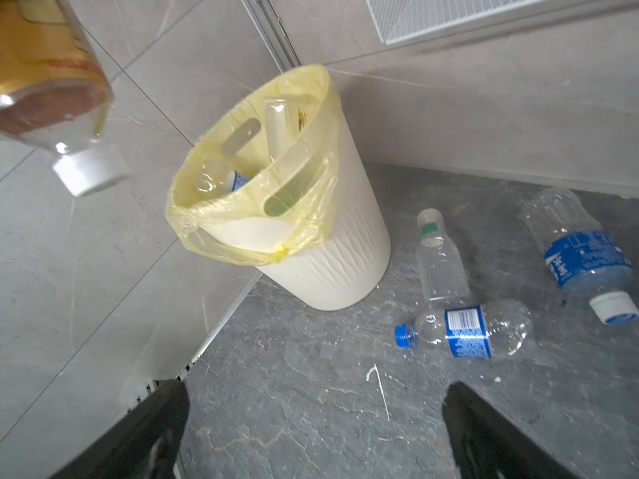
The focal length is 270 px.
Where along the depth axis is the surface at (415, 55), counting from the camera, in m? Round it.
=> 0.44
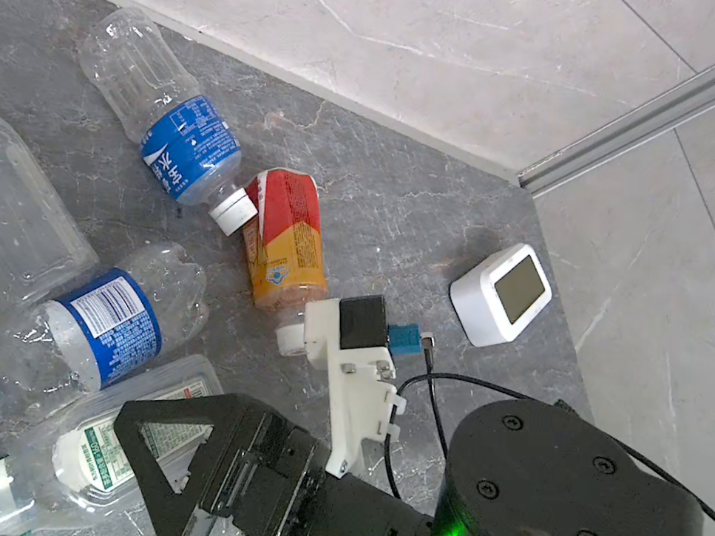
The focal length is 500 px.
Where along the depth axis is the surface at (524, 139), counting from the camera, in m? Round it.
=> 0.78
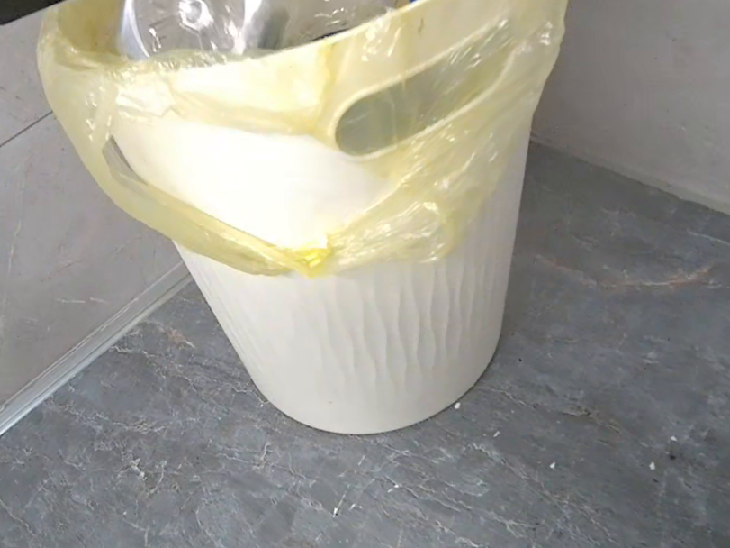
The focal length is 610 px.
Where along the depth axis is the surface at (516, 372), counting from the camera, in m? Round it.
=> 0.48
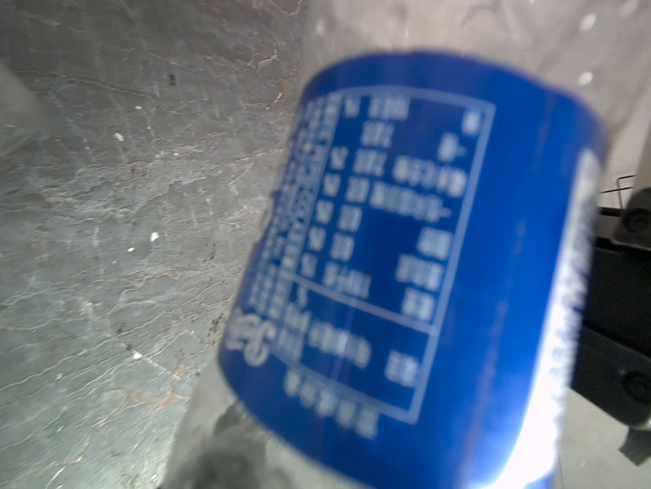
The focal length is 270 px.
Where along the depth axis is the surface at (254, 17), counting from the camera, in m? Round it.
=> 0.30
